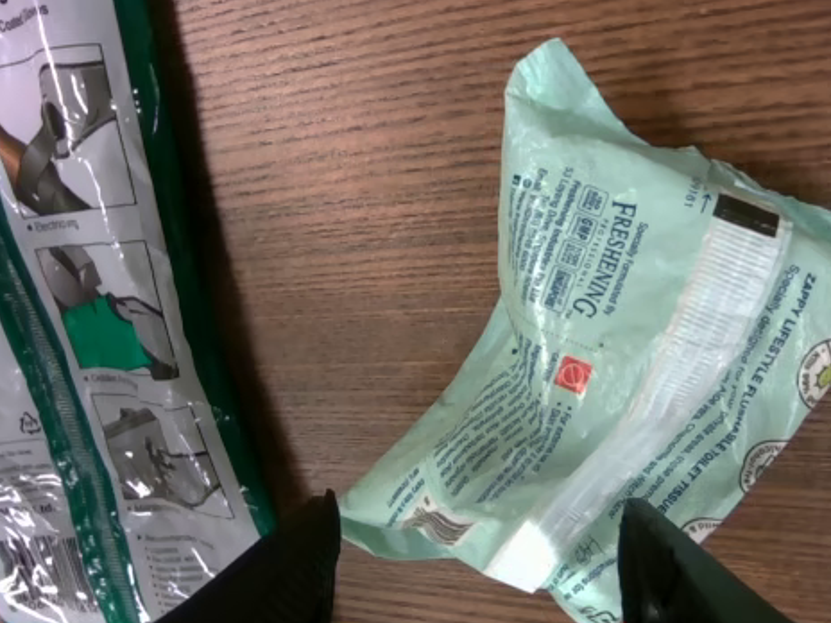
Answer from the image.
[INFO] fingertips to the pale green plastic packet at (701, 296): 5.2cm.
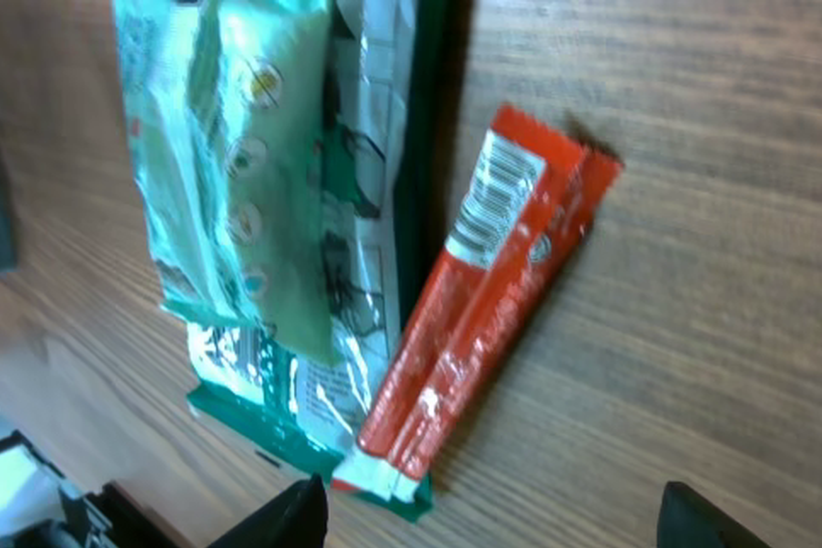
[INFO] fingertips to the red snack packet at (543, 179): 7.7cm.
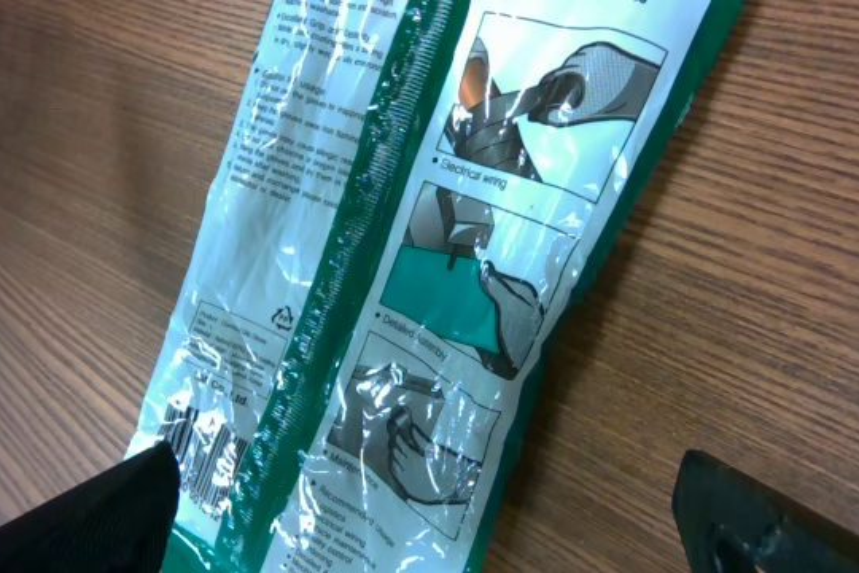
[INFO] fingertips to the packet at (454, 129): 9.1cm.
